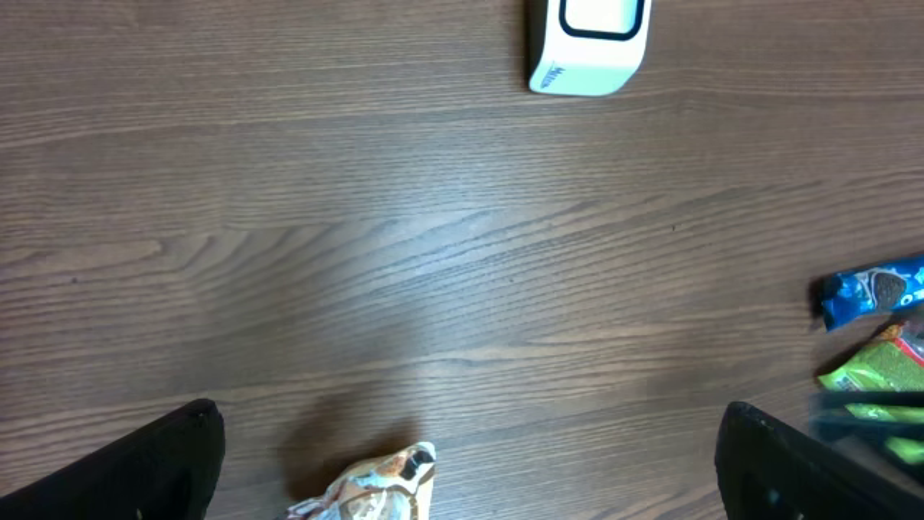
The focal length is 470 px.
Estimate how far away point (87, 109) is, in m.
0.365
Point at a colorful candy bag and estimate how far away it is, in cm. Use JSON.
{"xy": [383, 488], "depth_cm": 34.1}
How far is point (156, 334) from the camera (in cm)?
36.6
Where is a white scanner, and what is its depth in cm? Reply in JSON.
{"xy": [588, 33], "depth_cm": 37.8}
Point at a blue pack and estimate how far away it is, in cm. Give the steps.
Pixel: (884, 288)
Endpoints: (867, 269), (880, 310)
Apparent size = sqrt((880 - 867)^2 + (310 - 269)^2) = 43 px
True size: about 4.3 cm
Depth = focal length * true size / apparent size = 470 * 4.3 / 43 = 47.0 cm
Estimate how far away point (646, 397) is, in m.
0.446
